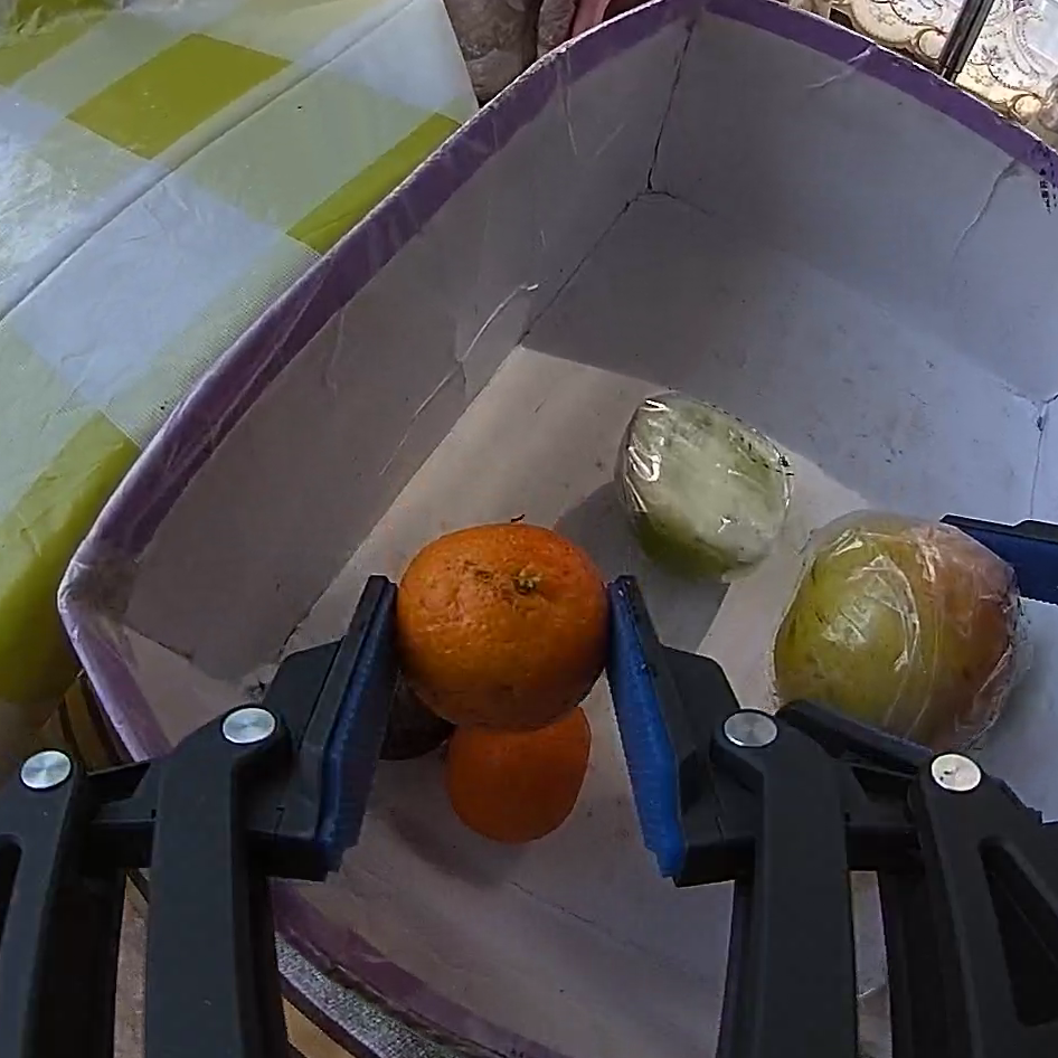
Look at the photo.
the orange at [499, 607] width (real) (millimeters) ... 34
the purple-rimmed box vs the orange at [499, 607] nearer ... orange
